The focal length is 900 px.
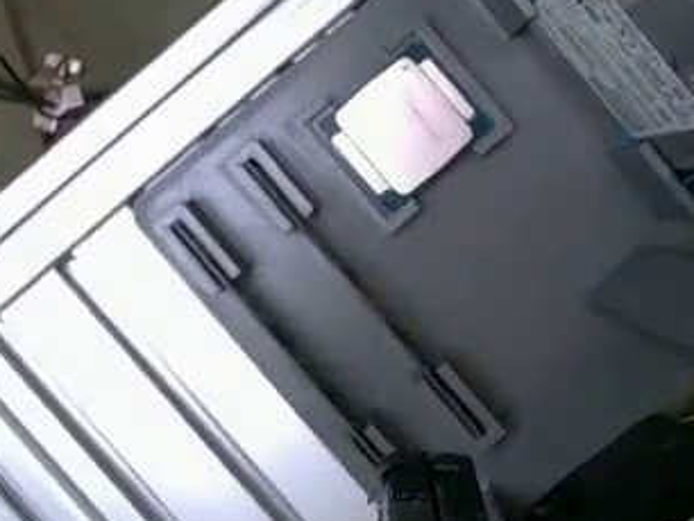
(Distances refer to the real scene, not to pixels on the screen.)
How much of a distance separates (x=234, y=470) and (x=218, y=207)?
10.8cm

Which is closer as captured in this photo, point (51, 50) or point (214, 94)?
point (214, 94)

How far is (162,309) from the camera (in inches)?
14.22

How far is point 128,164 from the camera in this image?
14.10 inches

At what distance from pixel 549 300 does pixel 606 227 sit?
0.036m

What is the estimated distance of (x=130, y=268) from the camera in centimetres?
36.1

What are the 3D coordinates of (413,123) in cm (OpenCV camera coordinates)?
(2.5, -5.2, 33.5)

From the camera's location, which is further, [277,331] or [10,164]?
[10,164]

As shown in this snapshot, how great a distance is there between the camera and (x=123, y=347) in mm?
365

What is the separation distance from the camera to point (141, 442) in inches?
14.47

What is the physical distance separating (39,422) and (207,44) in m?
0.169

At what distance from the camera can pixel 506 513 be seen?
35.3cm

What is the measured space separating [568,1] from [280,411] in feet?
0.627

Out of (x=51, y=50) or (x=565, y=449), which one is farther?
(x=51, y=50)

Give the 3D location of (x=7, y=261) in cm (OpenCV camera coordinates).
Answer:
(-13.7, 0.0, 36.1)

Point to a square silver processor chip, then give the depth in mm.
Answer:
[404, 125], 335 mm

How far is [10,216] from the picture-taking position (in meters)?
0.359

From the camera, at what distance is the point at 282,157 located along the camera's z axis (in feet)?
1.128
